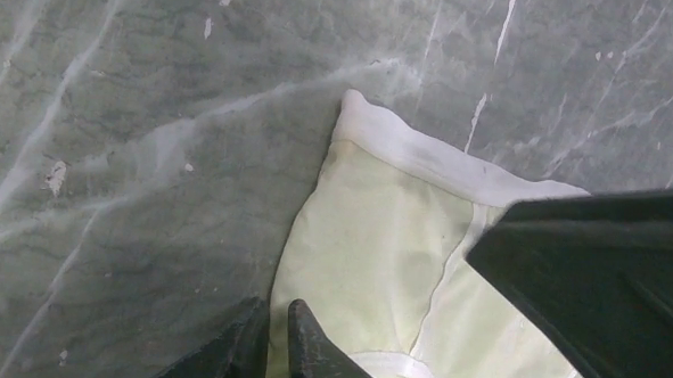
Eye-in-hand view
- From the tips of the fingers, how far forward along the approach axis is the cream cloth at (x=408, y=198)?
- approximately 1.8 inches
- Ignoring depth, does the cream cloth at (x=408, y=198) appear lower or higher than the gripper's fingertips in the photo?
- higher
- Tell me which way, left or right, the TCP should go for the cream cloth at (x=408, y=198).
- right
